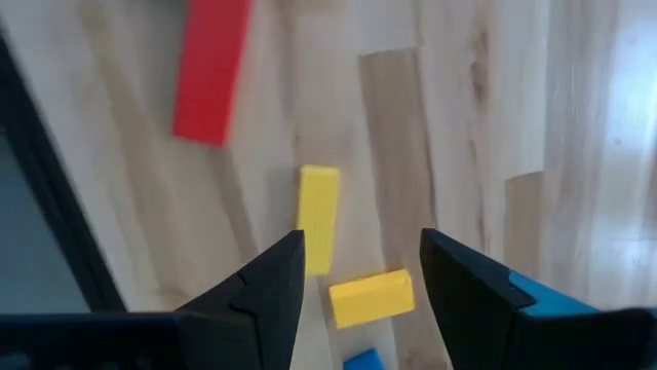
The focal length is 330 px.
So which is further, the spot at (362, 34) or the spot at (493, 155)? The spot at (493, 155).
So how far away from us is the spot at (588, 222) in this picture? 27.3 cm.
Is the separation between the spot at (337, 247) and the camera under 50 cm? Yes.
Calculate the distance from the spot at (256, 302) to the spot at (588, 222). 30.9 cm.
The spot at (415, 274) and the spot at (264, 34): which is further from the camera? The spot at (415, 274).
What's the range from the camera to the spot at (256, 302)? 6.2 cm.
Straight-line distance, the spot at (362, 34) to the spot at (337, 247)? 14.1 cm.
